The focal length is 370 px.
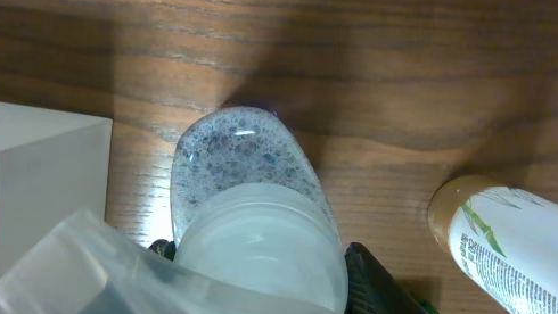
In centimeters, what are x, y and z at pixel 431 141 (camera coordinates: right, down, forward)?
(8.2, -0.9, 20.5)

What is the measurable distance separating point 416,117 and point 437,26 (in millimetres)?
48

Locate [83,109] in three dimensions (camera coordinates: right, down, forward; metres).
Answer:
(-0.106, -0.026, 0.193)

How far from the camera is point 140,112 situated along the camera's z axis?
0.195 m

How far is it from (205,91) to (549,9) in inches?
7.19

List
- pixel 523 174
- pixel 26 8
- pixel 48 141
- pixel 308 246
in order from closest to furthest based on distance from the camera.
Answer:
pixel 308 246, pixel 48 141, pixel 26 8, pixel 523 174

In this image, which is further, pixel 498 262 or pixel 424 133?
pixel 424 133

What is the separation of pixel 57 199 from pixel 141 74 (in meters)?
0.077

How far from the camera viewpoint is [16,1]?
0.179 meters

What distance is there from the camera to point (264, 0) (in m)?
0.186

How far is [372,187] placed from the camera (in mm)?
210

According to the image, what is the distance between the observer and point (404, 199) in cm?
21.2

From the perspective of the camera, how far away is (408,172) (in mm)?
209

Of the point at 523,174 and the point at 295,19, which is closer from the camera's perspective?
the point at 295,19

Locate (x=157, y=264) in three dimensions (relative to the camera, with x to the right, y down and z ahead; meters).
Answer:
(-0.026, 0.023, 0.078)

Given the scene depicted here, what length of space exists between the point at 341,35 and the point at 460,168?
99 millimetres

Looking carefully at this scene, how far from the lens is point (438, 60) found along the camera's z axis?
0.196 metres

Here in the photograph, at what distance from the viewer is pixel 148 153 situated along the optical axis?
0.200 metres

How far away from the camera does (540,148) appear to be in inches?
8.23

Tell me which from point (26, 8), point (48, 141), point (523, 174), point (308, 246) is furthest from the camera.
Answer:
point (523, 174)

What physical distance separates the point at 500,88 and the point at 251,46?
13.4 cm

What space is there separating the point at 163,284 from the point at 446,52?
184 millimetres
